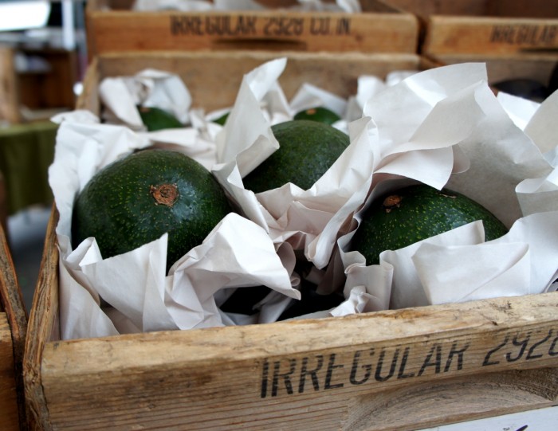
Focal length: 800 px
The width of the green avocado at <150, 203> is 10 cm.
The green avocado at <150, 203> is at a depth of 52 cm.
